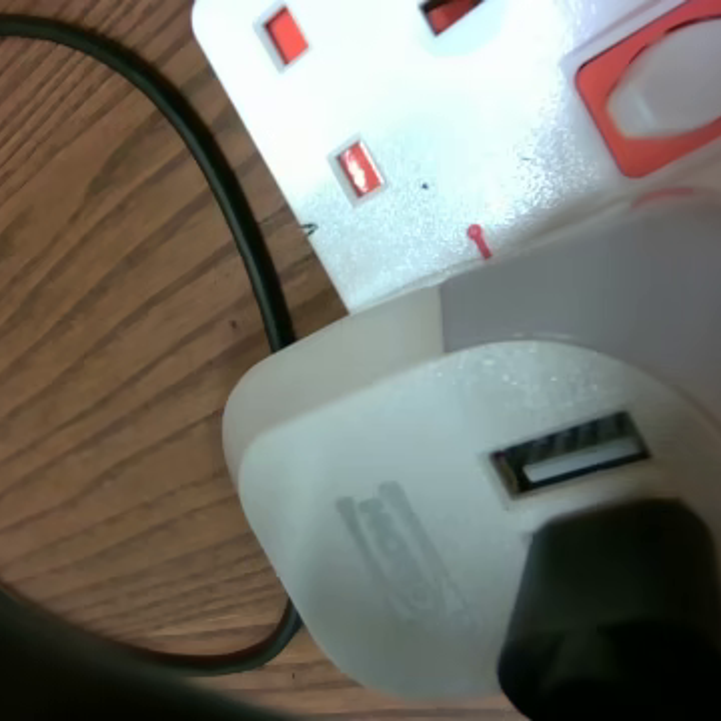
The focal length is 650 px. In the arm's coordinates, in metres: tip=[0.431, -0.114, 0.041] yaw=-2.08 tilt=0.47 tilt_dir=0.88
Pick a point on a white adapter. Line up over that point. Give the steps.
White adapter: at (625, 369)
Going straight down, the gripper lands at: (380, 448)
Offset right in the image ≈ 0.039 m
Offset up in the image ≈ 0.046 m
Image right, in the arm's axes = (cos(yaw), sin(yaw)) = (cos(-2.08), sin(-2.08)) = (-0.487, -0.873)
Image up, in the arm's axes = (-sin(yaw), cos(yaw)) = (0.873, -0.487)
Move = offset right × image right + offset up × image up = 0.039 × (-0.487, -0.873) + 0.046 × (0.873, -0.487) = (0.021, -0.056) m
New position = tip + move = (0.431, -0.114) + (0.021, -0.056) = (0.452, -0.170) m
Distance to move = √(0.021² + (-0.056)²) = 0.060 m
Lined up before the move (within 0.02 m)? 0.060 ≥ 0.02, so no
